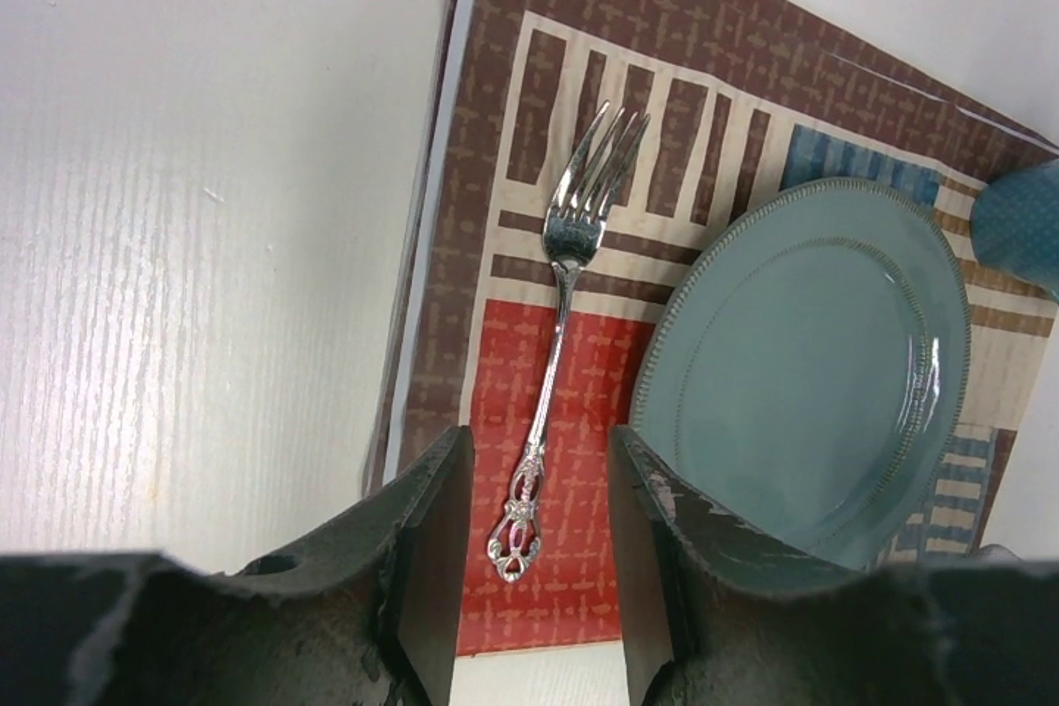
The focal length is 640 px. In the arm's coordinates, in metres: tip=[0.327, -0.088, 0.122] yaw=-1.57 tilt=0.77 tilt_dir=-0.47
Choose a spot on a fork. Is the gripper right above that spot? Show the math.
Fork: at (594, 175)
Where the gripper would land: (427, 349)
Offset right in the image ≈ 0.072 m
Offset up in the image ≈ 0.066 m
Image right, in the arm's axes = (cos(yaw), sin(yaw)) = (cos(-1.57), sin(-1.57)) = (0.001, -1.000)
Image up, in the arm's axes = (-sin(yaw), cos(yaw)) = (1.000, 0.001)
Move = offset right × image right + offset up × image up = 0.072 × (0.001, -1.000) + 0.066 × (1.000, 0.001) = (0.066, -0.072) m
Goal = tip + move = (0.327, -0.088) + (0.066, -0.072) = (0.393, -0.160) m
Distance to move = √(0.066² + (-0.072)²) = 0.098 m
Lined up (within 0.02 m)? 0.098 ≥ 0.02, so no
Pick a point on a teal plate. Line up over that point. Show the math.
Teal plate: at (803, 378)
Where the gripper would land: (427, 349)
Offset right in the image ≈ 0.192 m
Offset up in the image ≈ -0.031 m
Image right, in the arm's axes = (cos(yaw), sin(yaw)) = (cos(-1.57), sin(-1.57)) = (0.001, -1.000)
Image up, in the arm's axes = (-sin(yaw), cos(yaw)) = (1.000, 0.001)
Move = offset right × image right + offset up × image up = 0.192 × (0.001, -1.000) + (-0.031) × (1.000, 0.001) = (-0.031, -0.192) m
Goal = tip + move = (0.327, -0.088) + (-0.031, -0.192) = (0.296, -0.280) m
Distance to move = √((-0.031)² + (-0.192)²) = 0.194 m
Lined up before moving (within 0.02 m)? 0.194 ≥ 0.02, so no
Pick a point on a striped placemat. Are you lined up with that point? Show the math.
Striped placemat: at (786, 106)
Where the gripper would land: (427, 349)
Offset right in the image ≈ 0.169 m
Offset up in the image ≈ 0.100 m
Image right, in the arm's axes = (cos(yaw), sin(yaw)) = (cos(-1.57), sin(-1.57)) = (0.001, -1.000)
Image up, in the arm's axes = (-sin(yaw), cos(yaw)) = (1.000, 0.001)
Move = offset right × image right + offset up × image up = 0.169 × (0.001, -1.000) + 0.100 × (1.000, 0.001) = (0.100, -0.169) m
Goal = tip + move = (0.327, -0.088) + (0.100, -0.169) = (0.427, -0.257) m
Distance to move = √(0.100² + (-0.169)²) = 0.196 m
Lined up (within 0.02 m)? 0.196 ≥ 0.02, so no
